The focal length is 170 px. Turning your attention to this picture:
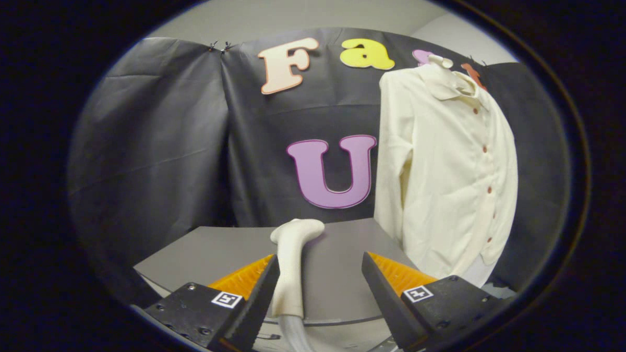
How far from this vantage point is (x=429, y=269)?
0.248 metres

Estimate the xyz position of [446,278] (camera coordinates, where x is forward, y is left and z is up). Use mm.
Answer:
(59, -80, -69)

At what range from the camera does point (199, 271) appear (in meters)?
0.210

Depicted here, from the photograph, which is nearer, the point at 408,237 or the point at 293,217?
the point at 408,237

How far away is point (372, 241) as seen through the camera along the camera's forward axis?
1.013 feet

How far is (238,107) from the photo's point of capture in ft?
1.916

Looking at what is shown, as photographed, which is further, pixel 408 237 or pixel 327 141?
pixel 327 141

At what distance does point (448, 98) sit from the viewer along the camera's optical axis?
22.7cm

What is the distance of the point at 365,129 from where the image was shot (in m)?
0.599

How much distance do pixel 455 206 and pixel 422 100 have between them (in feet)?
0.793

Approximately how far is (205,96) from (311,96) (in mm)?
433

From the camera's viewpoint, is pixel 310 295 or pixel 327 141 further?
pixel 327 141

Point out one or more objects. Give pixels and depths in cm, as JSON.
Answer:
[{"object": "grey table", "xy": [208, 252], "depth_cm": 29.0}, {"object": "cream button-up shirt", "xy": [448, 168], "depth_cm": 24.0}]

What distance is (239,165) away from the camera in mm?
606

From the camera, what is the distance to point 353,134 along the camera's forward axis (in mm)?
609

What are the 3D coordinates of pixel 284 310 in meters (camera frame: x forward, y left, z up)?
(0.118, 0.032, -0.154)

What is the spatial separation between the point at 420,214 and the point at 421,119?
19.7 centimetres

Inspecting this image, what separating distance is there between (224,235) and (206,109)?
53.4 centimetres
